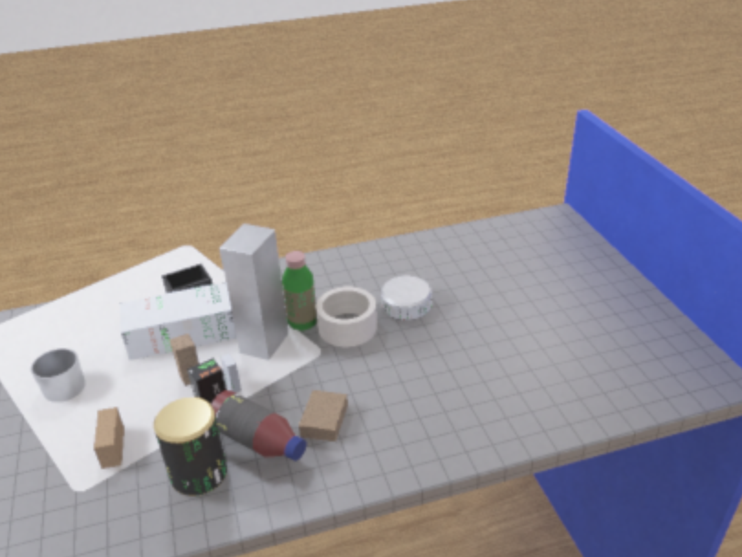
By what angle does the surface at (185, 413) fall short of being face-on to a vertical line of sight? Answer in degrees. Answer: 0 degrees
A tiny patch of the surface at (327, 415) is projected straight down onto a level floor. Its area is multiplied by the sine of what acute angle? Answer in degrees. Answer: 89 degrees
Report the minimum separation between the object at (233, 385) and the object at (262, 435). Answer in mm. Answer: 36 mm
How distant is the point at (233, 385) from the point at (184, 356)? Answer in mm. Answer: 83 mm
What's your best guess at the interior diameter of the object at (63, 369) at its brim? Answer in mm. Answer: 61 mm
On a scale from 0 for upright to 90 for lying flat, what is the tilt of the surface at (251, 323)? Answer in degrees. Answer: 0 degrees
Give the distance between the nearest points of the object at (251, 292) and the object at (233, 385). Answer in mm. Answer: 57 mm
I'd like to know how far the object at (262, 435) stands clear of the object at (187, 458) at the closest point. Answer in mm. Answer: 20 mm
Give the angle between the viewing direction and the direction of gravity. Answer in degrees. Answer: 54 degrees
